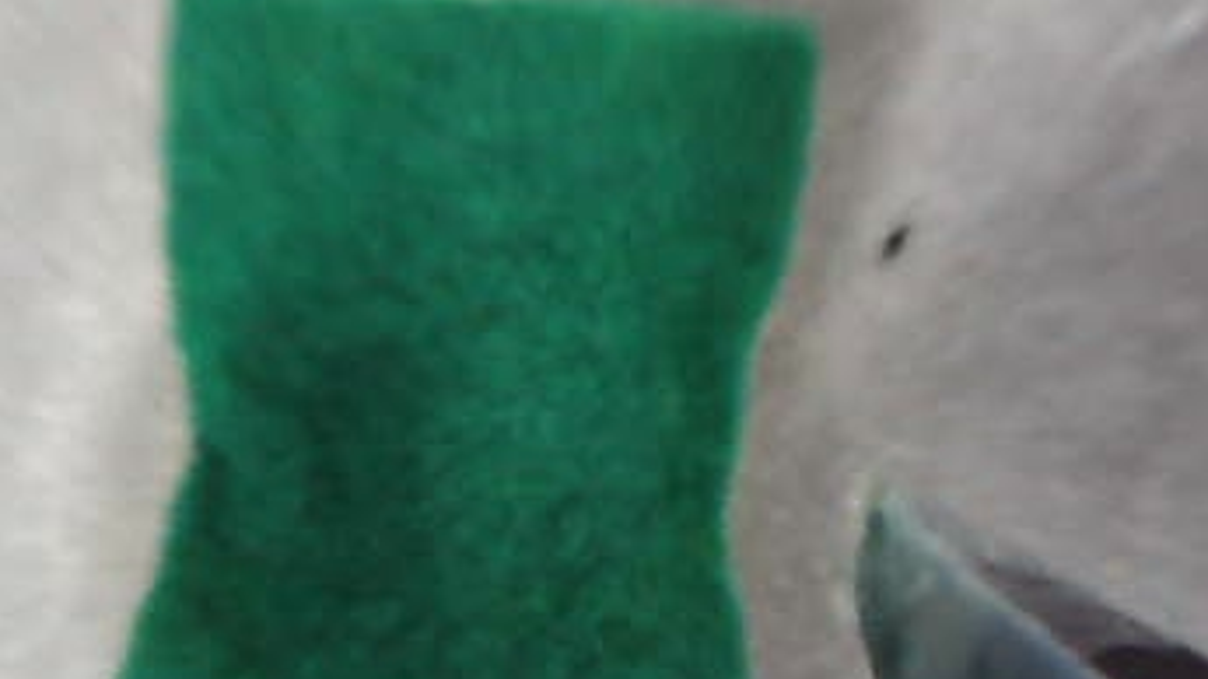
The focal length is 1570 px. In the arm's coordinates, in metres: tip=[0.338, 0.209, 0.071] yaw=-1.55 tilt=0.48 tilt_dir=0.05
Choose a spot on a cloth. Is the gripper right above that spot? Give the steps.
Cloth: at (467, 554)
Spot straight below the gripper: (407, 498)
Gap right in the image ≈ 0.006 m
Gap up in the image ≈ -0.006 m
Image right, in the arm's axes = (cos(yaw), sin(yaw)) = (cos(-1.55), sin(-1.55)) = (0.021, -1.000)
Image up, in the arm's axes = (-sin(yaw), cos(yaw)) = (1.000, 0.021)
Move = gap right × image right + gap up × image up = 0.006 × (0.021, -1.000) + (-0.006) × (1.000, 0.021) = (-0.006, -0.006) m
New position = tip + move = (0.338, 0.209) + (-0.006, -0.006) = (0.332, 0.203) m
Distance to move = √((-0.006)² + (-0.006)²) = 0.008 m
Lined up (within 0.02 m)? 0.008 < 0.02, so yes
